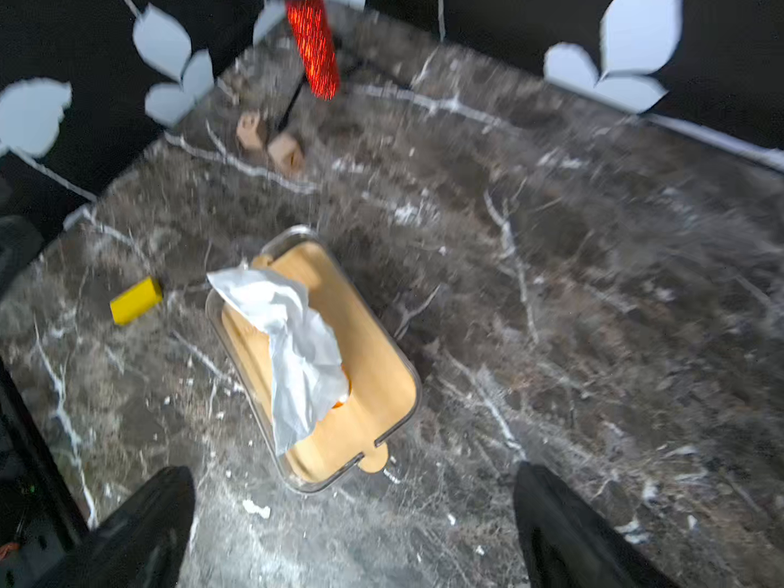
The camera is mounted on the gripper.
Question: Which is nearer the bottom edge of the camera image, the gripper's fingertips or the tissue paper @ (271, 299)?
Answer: the gripper's fingertips

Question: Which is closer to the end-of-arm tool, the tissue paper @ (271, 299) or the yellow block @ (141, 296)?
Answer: the tissue paper

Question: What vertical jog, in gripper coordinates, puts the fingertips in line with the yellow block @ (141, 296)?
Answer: down by 140 mm

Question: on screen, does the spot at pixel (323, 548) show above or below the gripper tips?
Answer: below

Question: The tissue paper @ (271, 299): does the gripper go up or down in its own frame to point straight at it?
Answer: down

